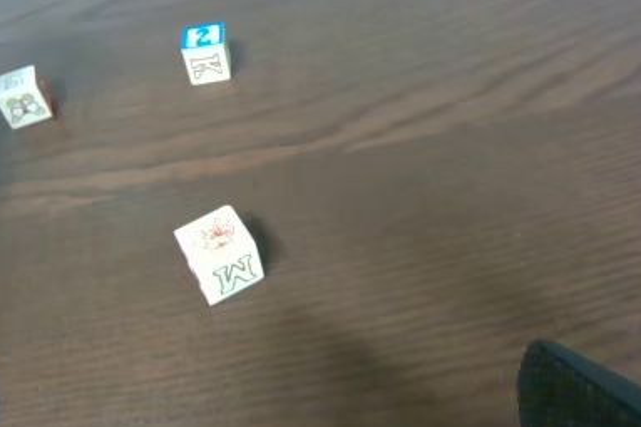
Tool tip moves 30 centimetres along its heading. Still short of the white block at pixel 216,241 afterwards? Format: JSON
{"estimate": false}

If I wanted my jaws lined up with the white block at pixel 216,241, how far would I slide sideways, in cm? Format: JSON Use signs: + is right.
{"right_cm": -1.6}

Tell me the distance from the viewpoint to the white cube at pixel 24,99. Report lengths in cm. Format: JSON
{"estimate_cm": 37.6}

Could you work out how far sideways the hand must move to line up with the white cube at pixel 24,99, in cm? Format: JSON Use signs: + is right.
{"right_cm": -15.7}

